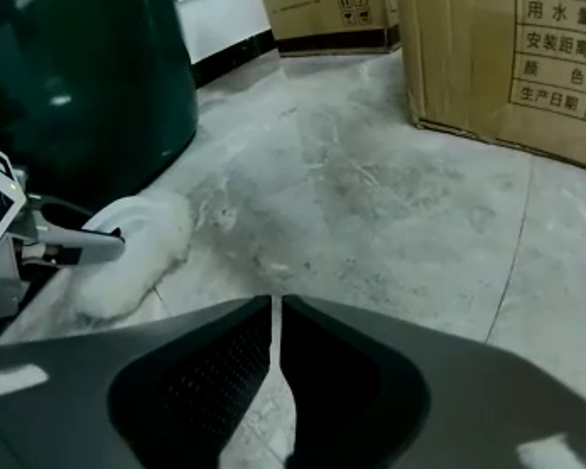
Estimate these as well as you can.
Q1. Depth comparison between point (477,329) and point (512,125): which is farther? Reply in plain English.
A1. Farther: point (512,125)

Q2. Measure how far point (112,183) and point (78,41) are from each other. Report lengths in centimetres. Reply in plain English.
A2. It comes to 22.8 cm.

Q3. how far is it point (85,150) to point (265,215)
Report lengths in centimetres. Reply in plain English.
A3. About 29.9 cm apart.

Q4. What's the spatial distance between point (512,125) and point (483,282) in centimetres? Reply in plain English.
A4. It comes to 19.0 cm.

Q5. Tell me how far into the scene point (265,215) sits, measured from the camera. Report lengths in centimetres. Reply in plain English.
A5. The camera is 29.9 cm from point (265,215).

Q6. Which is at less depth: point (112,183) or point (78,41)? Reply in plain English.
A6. Point (78,41) is closer.

